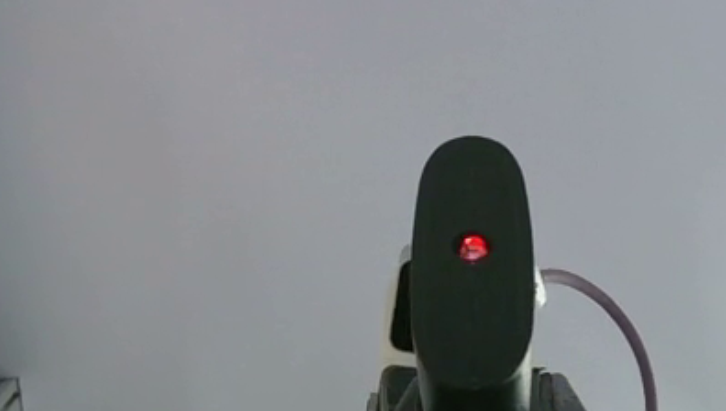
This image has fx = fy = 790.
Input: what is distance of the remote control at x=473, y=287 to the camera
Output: 9.4 cm
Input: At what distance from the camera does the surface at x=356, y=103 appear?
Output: 79.3 cm
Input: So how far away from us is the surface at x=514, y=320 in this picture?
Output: 9.1 cm
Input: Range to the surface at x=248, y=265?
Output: 82.0 cm
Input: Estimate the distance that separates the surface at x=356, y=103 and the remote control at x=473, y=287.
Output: 70.7 cm
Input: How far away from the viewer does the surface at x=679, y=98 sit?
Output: 80.8 cm
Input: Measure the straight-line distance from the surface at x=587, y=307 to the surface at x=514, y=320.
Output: 80.2 cm
